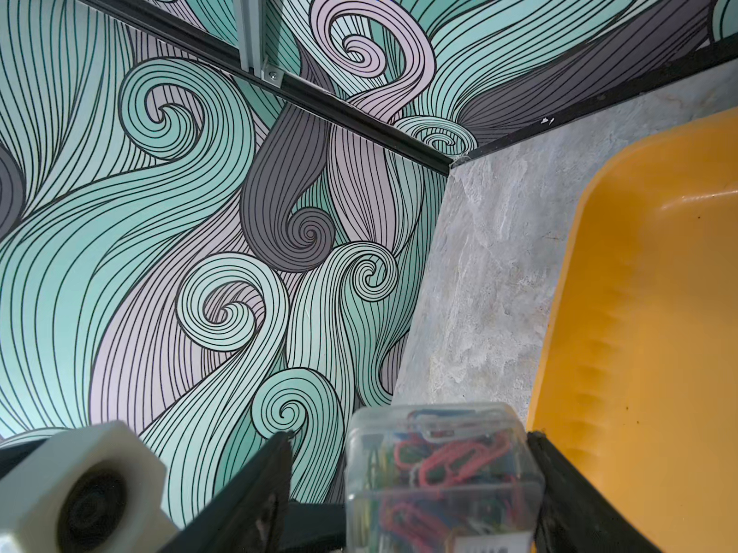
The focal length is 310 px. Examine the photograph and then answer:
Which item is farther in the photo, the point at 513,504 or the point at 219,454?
the point at 219,454

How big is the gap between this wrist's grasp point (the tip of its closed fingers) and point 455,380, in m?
0.359

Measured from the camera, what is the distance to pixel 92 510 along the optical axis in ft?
0.327

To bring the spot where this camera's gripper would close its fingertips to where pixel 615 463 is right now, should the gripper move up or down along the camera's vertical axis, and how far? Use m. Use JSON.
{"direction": "down", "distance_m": 0.089}

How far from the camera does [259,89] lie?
1.884 feet

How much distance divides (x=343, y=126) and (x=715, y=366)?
1.985 ft

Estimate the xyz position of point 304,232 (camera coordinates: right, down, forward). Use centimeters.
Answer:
(-12.2, -8.2, 62.3)

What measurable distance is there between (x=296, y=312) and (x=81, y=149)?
1.308 feet

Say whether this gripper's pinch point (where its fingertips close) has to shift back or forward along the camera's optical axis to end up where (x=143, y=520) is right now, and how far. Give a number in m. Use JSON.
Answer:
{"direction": "forward", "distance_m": 0.019}

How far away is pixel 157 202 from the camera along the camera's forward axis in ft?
1.805

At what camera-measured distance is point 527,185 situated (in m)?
0.390

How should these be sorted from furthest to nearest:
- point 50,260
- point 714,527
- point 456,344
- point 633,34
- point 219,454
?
point 219,454
point 50,260
point 456,344
point 633,34
point 714,527

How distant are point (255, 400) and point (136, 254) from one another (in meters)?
0.310

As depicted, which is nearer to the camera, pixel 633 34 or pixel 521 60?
pixel 633 34

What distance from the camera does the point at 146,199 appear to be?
0.545 m

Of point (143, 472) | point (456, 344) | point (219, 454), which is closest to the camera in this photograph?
point (143, 472)

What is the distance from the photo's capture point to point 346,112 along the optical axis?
0.596 meters

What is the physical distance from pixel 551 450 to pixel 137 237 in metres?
0.636

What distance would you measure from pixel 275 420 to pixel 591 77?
715mm

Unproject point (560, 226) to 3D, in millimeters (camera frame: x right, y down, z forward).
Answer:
(216, -53, 329)

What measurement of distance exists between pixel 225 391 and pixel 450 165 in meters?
0.604

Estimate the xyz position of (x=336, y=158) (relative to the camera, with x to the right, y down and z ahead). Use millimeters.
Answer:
(-60, -220, 627)

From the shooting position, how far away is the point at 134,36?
0.519 m

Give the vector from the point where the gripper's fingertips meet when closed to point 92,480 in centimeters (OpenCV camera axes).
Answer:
(-9.1, 0.6, 0.5)

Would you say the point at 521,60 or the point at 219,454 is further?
the point at 219,454

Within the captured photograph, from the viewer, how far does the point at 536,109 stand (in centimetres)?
40.9

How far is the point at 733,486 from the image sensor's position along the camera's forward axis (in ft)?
0.551
